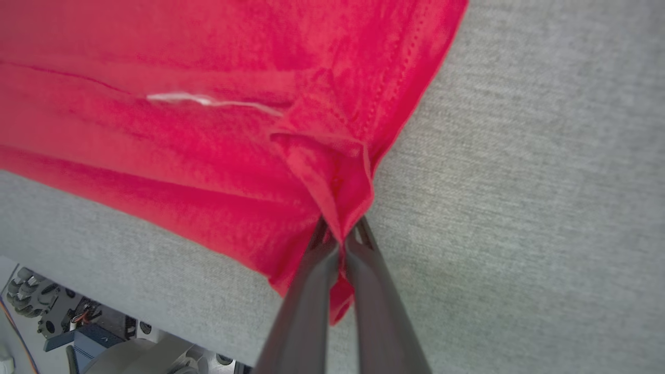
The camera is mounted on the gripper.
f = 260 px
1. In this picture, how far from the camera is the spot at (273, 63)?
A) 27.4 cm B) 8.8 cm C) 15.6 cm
B) 8.8 cm
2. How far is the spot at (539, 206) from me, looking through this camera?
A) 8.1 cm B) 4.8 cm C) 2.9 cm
A) 8.1 cm
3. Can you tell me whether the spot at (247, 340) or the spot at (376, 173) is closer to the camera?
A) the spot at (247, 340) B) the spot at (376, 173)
B) the spot at (376, 173)
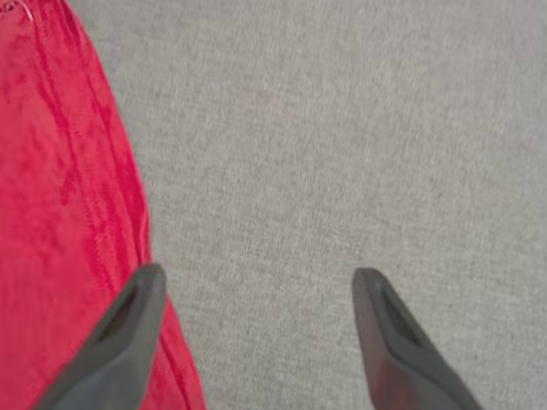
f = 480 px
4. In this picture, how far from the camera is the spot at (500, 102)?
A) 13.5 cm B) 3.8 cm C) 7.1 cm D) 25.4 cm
D) 25.4 cm
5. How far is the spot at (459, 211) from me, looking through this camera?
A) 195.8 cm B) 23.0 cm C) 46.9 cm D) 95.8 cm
B) 23.0 cm
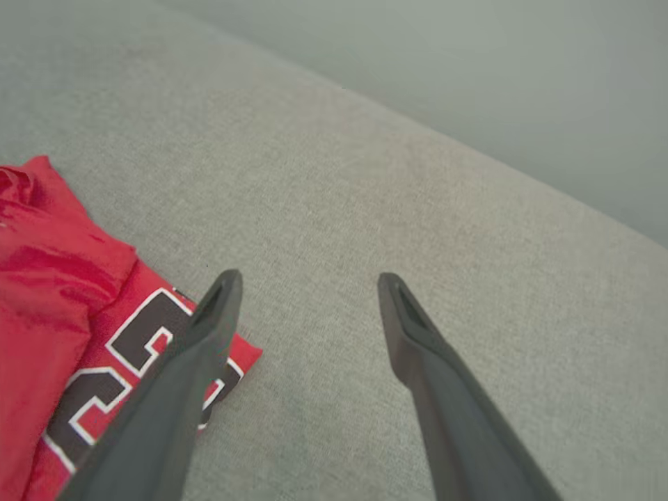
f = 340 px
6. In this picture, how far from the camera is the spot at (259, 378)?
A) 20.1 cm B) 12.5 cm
A) 20.1 cm
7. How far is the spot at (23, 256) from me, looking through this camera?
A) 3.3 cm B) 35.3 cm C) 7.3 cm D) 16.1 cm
D) 16.1 cm
